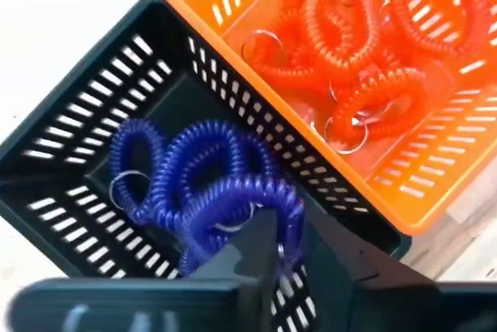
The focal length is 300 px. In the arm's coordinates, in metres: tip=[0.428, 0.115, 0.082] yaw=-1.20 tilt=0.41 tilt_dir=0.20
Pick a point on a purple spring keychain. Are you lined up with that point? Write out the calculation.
Purple spring keychain: pixel (244, 199)
Where the gripper would land: (293, 221)
Gap right in the image ≈ -0.018 m
Gap up in the image ≈ 0.007 m
Image right, in the arm's axes = (cos(yaw), sin(yaw)) = (cos(-1.20), sin(-1.20)) = (0.362, -0.932)
Image up, in the arm's axes = (-sin(yaw), cos(yaw)) = (0.932, 0.362)
Move = gap right × image right + gap up × image up = -0.018 × (0.362, -0.932) + 0.007 × (0.932, 0.362) = (0.000, 0.019) m
Target = tip + move = (0.428, 0.115) + (0.000, 0.019) = (0.428, 0.134) m
Length of the move = √(0.000² + 0.019²) = 0.019 m
Lined up (within 0.02 m)? 0.019 < 0.02, so yes
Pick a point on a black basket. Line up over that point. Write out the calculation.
Black basket: pixel (70, 175)
Where the gripper would land: (293, 221)
Gap right in the image ≈ -0.112 m
Gap up in the image ≈ 0.018 m
Image right, in the arm's axes = (cos(yaw), sin(yaw)) = (cos(-1.20), sin(-1.20)) = (0.362, -0.932)
Image up, in the arm's axes = (-sin(yaw), cos(yaw)) = (0.932, 0.362)
Move = gap right × image right + gap up × image up = -0.112 × (0.362, -0.932) + 0.018 × (0.932, 0.362) = (-0.024, 0.111) m
Target = tip + move = (0.428, 0.115) + (-0.024, 0.111) = (0.404, 0.226) m
Length of the move = √((-0.024)² + 0.111²) = 0.114 m
Lined up to begin with (within 0.02 m)? 0.114 ≥ 0.02, so no
